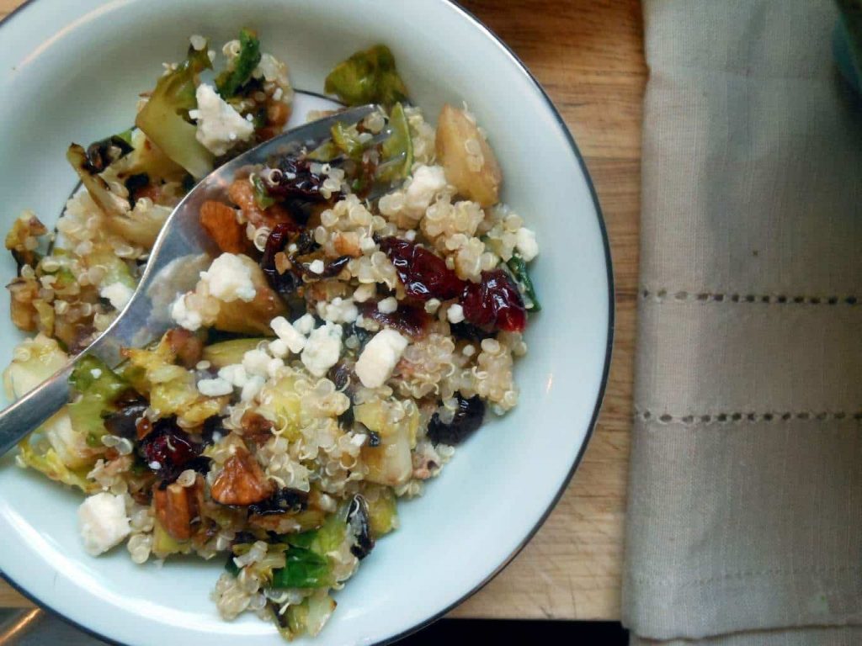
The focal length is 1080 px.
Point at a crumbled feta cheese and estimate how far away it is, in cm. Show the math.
Pixel: (218, 121)
Opposite edges: (198, 86), (234, 144)
Span in the image = √((234 − 198)² + (144 − 86)²) = 68 px
Physical span ≈ 1.5 cm
Distance from the camera = focal length × physical span ÷ span in the image = 1080 × 1.5 ÷ 68 = 23.8 cm
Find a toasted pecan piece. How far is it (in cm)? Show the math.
Pixel: (252, 209)
Opposite edges: (227, 187), (292, 221)
Span in the image = √((292 − 227)² + (221 − 187)²) = 73 px
Physical span ≈ 1.6 cm
Distance from the camera = focal length × physical span ÷ span in the image = 1080 × 1.6 ÷ 73 = 23.7 cm
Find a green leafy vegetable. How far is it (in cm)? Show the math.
Pixel: (176, 115)
Opposite edges: (183, 167), (189, 48)
Span in the image = √((189 − 183)² + (167 − 48)²) = 119 px
Physical span ≈ 2.6 cm
Distance from the camera = focal length × physical span ÷ span in the image = 1080 × 2.6 ÷ 119 = 23.6 cm
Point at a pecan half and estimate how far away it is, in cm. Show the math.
Pixel: (178, 507)
Opposite edges: (172, 536), (199, 473)
Span in the image = √((199 − 172)² + (536 − 473)²) = 69 px
Physical span ≈ 1.4 cm
Distance from the camera = focal length × physical span ÷ span in the image = 1080 × 1.4 ÷ 69 = 21.9 cm
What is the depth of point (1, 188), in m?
0.245
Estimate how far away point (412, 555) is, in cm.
24.0
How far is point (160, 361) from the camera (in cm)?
23.2
